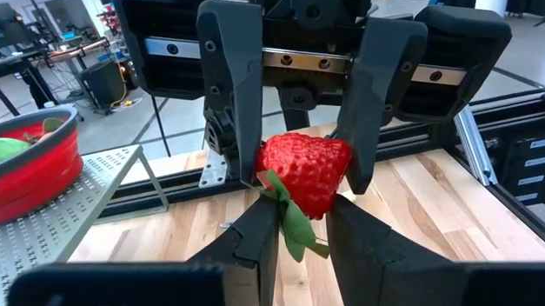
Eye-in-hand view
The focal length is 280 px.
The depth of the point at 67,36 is 3.97 m.
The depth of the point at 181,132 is 2.90 m.
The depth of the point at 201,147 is 2.56 m.
